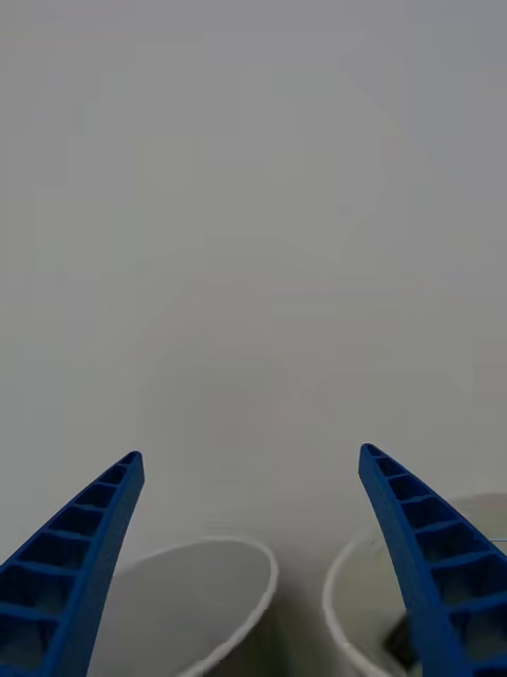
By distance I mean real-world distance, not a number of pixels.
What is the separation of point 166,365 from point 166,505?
15.1cm

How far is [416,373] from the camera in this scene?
0.337 meters

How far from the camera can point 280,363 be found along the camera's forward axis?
38.0cm

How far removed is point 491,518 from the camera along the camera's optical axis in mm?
303

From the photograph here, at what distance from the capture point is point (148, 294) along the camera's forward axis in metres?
0.427

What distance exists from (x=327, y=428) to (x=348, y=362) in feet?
0.207

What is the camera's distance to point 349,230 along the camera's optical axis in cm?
35.0

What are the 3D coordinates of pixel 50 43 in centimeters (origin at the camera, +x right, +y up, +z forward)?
(-22.2, 32.5, 45.2)

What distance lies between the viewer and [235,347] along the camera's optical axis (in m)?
0.396

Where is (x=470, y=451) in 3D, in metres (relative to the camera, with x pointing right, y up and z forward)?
(0.175, -0.089, 0.329)

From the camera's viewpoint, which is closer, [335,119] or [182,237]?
[335,119]

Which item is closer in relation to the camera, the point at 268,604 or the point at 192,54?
the point at 268,604

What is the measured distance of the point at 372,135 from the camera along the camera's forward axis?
34.4cm

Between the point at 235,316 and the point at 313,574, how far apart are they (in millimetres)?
256

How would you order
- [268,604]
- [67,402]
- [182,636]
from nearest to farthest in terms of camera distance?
[268,604], [182,636], [67,402]

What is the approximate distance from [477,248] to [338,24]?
0.223 metres

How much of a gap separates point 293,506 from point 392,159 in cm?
31.9

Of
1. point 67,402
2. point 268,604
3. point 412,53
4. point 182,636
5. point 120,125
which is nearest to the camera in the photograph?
point 268,604

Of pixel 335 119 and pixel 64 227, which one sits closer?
pixel 335 119

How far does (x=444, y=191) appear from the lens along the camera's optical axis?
32.2 cm

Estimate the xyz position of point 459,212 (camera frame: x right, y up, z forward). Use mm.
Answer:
(161, 98, 318)

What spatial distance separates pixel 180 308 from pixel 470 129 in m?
0.291

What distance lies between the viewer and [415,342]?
0.335 metres
